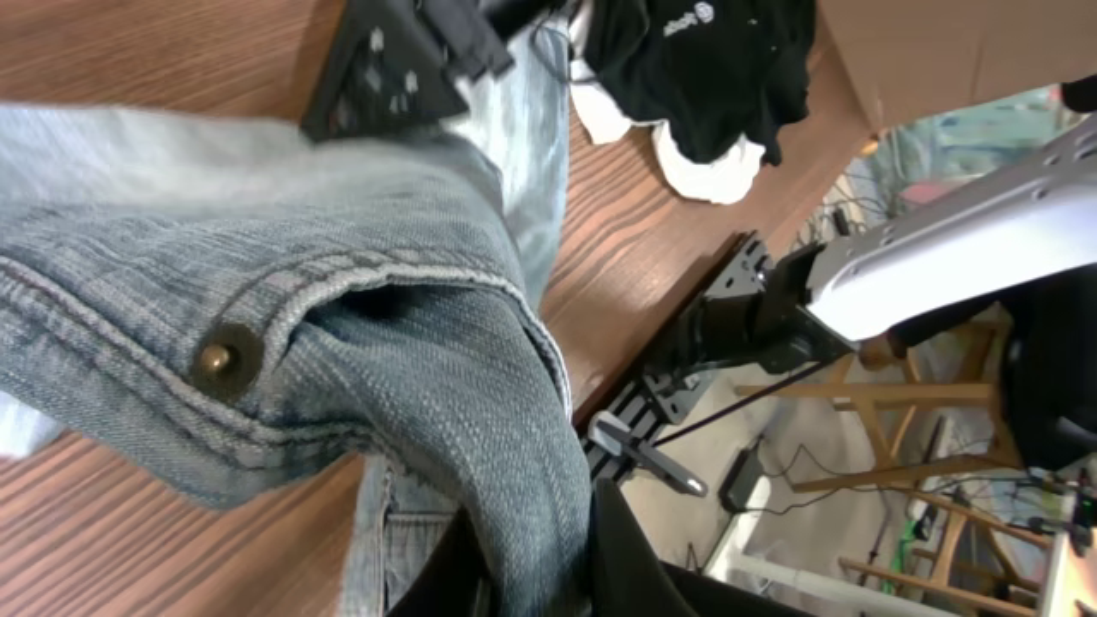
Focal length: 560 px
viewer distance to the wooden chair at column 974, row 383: 53 in.
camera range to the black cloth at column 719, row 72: 23 in.
